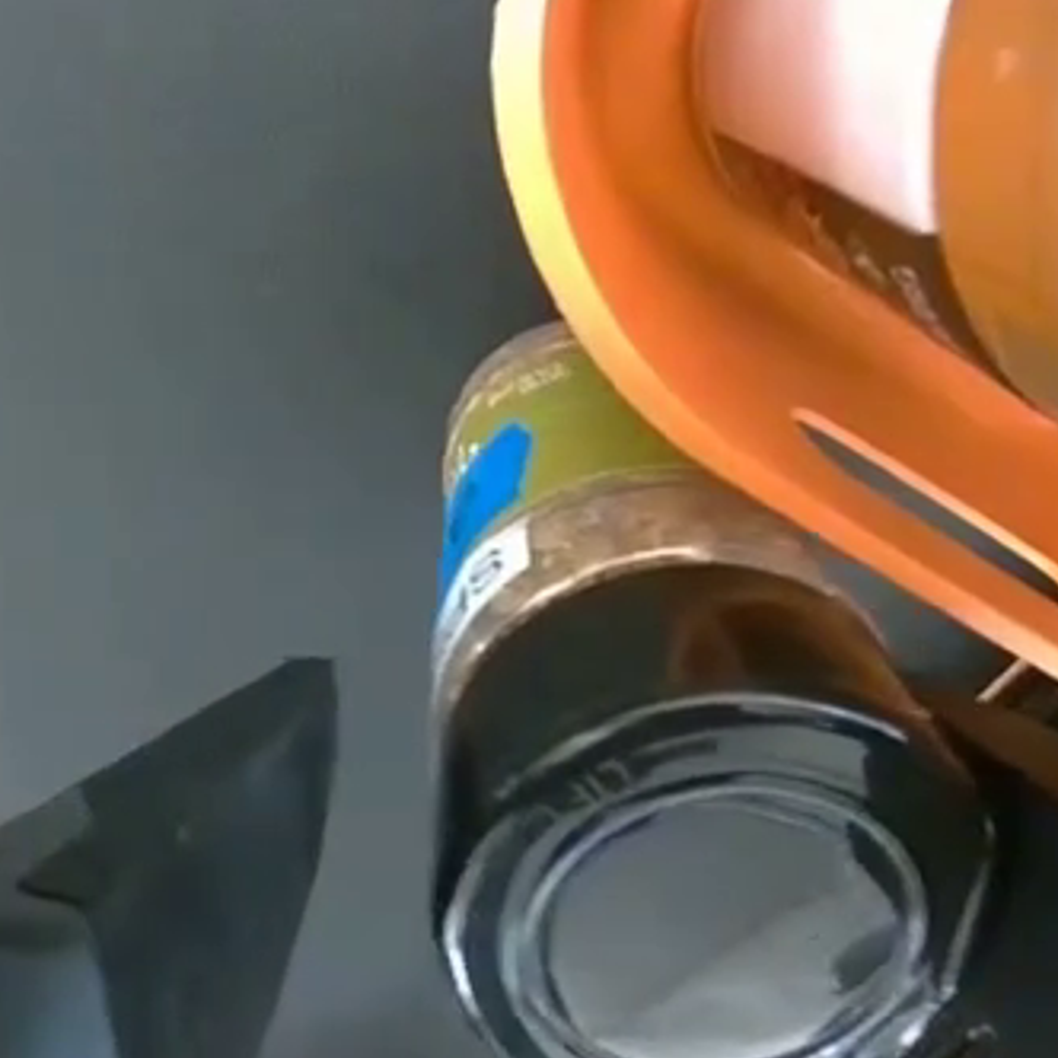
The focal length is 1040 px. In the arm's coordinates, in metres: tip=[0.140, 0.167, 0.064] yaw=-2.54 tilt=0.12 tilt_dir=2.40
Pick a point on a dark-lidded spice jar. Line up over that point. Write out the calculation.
Dark-lidded spice jar: pixel (689, 807)
Going straight down, the gripper lands at: (618, 701)
Offset right in the picture: about 0.002 m
Offset up in the picture: about 0.013 m, ignoring height (the point only appears below the landing spot because of the viewpoint)
Picture right, in the arm's axes = (cos(yaw), sin(yaw)) = (cos(-2.54), sin(-2.54)) = (-0.824, -0.566)
Picture up, in the arm's axes = (-sin(yaw), cos(yaw)) = (0.566, -0.824)
Move = offset right * picture right + offset up * picture up = 0.002 * (-0.824, -0.566) + 0.013 * (0.566, -0.824) = (0.006, -0.012) m
Target = tip + move = (0.140, 0.167) + (0.006, -0.012) = (0.146, 0.155) m
Distance to move = sqrt(0.006^2 + (-0.012)^2) = 0.013 m
Lined up to begin with (within 0.02 m)? 0.013 < 0.02, so yes
